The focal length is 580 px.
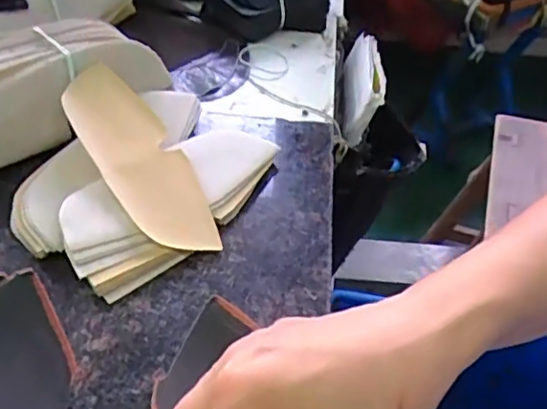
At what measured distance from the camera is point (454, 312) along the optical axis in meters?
0.235

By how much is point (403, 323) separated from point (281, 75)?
39.7 cm

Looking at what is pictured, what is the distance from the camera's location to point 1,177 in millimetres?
421

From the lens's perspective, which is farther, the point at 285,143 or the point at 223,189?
the point at 285,143

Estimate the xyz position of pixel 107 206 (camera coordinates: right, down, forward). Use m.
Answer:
(-0.104, 0.001, 0.364)

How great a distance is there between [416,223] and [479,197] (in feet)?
1.707

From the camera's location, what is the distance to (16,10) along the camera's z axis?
524 millimetres

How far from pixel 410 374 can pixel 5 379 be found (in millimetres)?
180

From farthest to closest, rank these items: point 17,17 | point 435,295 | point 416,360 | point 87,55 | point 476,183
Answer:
point 476,183
point 17,17
point 87,55
point 435,295
point 416,360

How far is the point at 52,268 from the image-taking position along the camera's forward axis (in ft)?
1.179

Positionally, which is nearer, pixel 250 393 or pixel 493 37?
pixel 250 393

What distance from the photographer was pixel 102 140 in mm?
380

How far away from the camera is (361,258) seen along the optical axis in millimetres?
1137

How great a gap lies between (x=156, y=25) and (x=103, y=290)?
1.184 feet

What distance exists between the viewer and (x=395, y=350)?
0.224 m

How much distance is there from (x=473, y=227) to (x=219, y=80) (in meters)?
0.960

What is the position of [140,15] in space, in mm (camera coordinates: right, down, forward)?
(-140, -198, 613)

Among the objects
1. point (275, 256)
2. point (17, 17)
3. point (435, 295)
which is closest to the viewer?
point (435, 295)

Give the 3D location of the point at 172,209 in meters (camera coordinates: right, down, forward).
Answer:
(-0.064, 0.003, 0.369)

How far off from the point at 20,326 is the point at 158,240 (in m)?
0.106

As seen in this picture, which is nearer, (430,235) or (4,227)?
(4,227)

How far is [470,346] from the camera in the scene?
23.7 centimetres

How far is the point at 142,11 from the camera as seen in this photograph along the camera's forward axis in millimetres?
617
